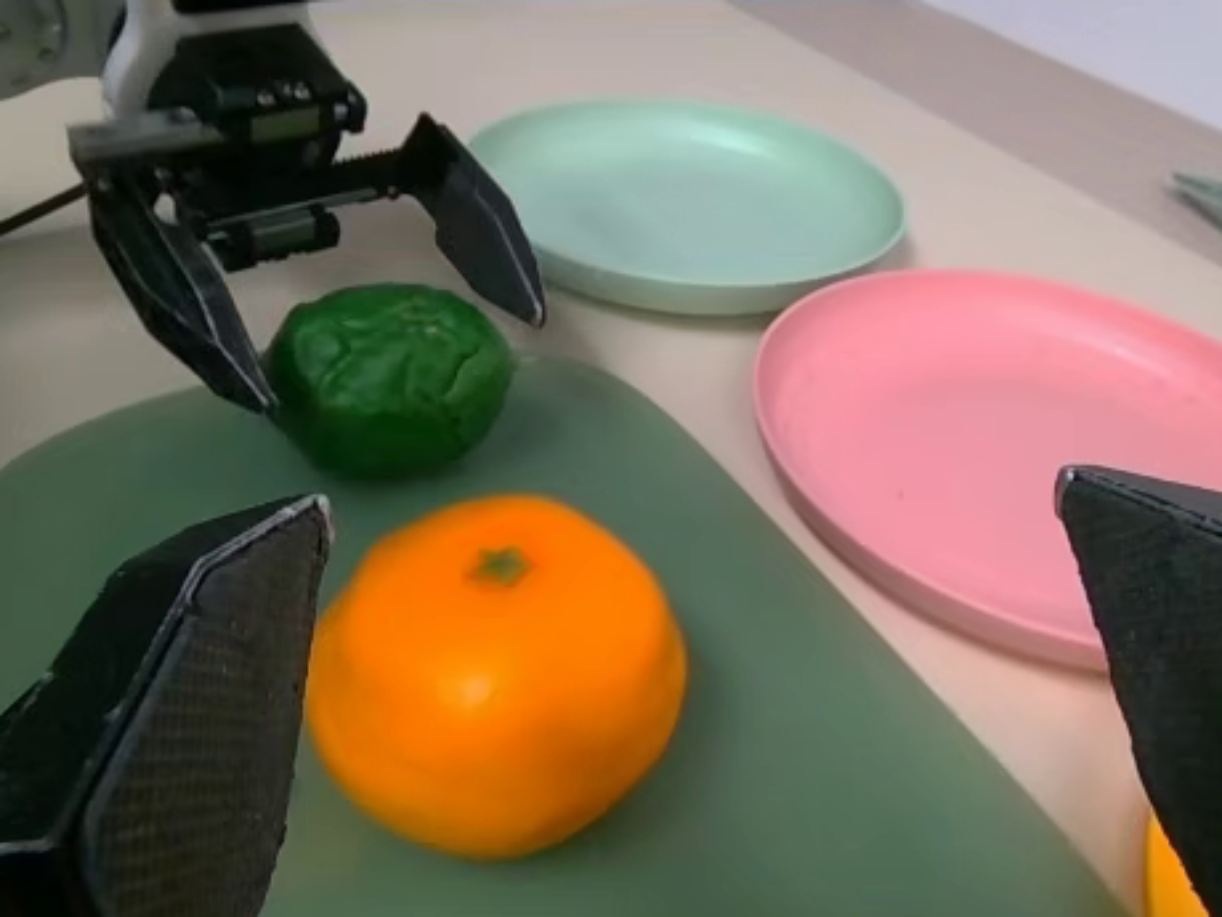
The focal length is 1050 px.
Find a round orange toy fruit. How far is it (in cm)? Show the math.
Position in the image: (495, 657)
Opposite edges: (363, 806), (623, 547)
Apparent size = sqrt((623 - 363)^2 + (806 - 547)^2) = 367 px
True size ≈ 7.0 cm
Depth = focal length * true size / apparent size = 1050 * 7.0 / 367 = 20.0 cm
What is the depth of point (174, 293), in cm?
26.0
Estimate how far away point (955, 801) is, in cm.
23.9
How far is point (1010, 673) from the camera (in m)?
0.273
